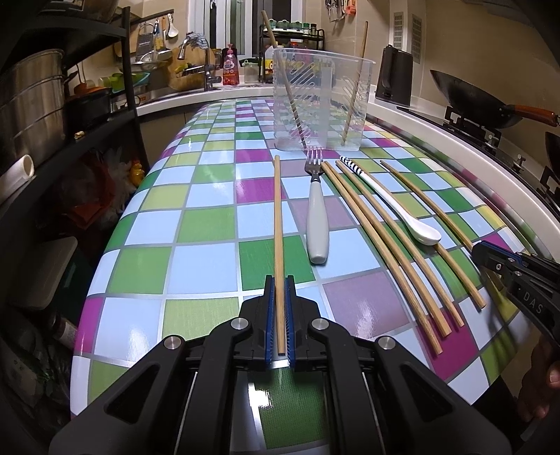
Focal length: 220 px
**Tell me the distance from the camera to the sink faucet at column 207, row 65. Answer in a sentence.**
Looking through the camera, the sink faucet at column 207, row 65 is about 932 millimetres away.

**Point column 193, row 161 — depth? Answer in a sentence.**
Point column 193, row 161 sits 267 millimetres from the camera.

**Estimate depth: point column 138, row 296. Answer in a sentence.**
Relative to the camera, point column 138, row 296 sits at a depth of 116 millimetres.

**Point column 121, row 274 — depth? Answer in a sentence.**
Point column 121, row 274 sits 127 millimetres from the camera.

**Compare point column 285, row 231 with point column 267, row 76: which one is closer to the camera? Answer in a sentence.**
Depth-wise, of point column 285, row 231 and point column 267, row 76, the nearer is point column 285, row 231.

